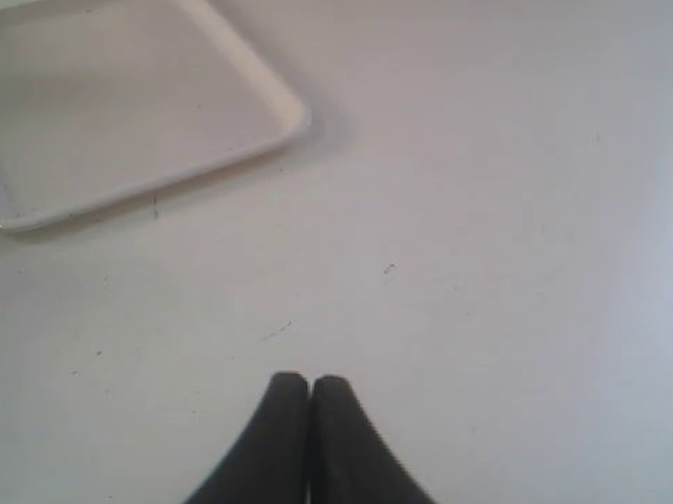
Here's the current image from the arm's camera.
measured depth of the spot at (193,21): 487 mm
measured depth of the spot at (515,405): 261 mm
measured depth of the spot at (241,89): 423 mm
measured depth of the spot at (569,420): 256 mm
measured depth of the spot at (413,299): 298 mm
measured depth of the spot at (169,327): 291 mm
